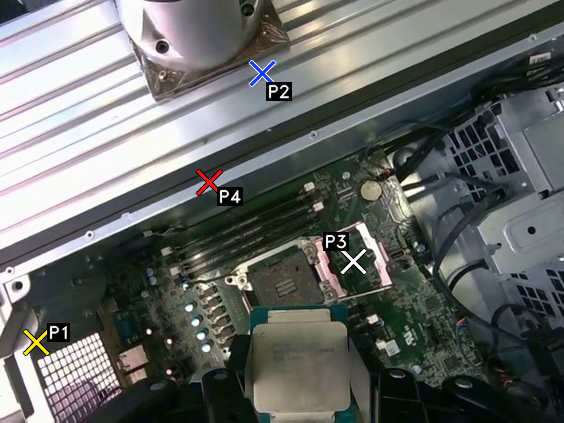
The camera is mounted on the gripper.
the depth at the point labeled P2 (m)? 0.378
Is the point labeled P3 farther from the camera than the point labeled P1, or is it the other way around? point labeled P3
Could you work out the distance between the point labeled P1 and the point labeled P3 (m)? 0.258
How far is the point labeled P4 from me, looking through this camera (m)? 0.196
